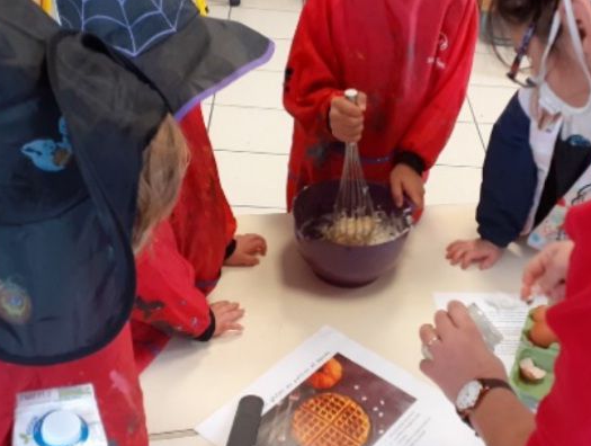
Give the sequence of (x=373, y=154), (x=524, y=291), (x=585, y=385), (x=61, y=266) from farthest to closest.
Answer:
(x=373, y=154) > (x=524, y=291) > (x=61, y=266) > (x=585, y=385)

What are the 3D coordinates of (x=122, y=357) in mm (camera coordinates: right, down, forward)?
(-191, 149, 906)

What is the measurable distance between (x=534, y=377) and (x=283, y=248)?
435 mm

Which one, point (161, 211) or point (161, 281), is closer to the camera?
point (161, 211)

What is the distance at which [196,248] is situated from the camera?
1166 millimetres

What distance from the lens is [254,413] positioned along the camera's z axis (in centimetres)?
94

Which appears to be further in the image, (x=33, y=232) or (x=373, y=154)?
(x=373, y=154)

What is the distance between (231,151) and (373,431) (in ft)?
6.35

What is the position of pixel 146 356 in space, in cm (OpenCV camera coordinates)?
(-19, 17, 105)

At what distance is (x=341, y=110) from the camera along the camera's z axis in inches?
52.6

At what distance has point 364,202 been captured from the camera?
1287 mm

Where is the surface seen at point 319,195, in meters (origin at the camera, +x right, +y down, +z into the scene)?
(0.04, -0.05, 1.29)

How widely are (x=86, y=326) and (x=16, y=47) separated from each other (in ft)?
0.80

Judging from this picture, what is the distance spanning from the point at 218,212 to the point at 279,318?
7.8 inches

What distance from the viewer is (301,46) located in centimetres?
150

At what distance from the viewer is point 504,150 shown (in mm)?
1290

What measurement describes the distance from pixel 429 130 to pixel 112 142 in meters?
0.95

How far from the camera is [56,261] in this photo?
71 centimetres

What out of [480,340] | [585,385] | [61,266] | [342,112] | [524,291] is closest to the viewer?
[585,385]

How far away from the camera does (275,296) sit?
115cm

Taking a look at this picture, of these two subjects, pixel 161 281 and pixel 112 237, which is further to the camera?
pixel 161 281

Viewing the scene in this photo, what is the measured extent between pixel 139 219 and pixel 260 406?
305mm

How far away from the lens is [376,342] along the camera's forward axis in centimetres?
107
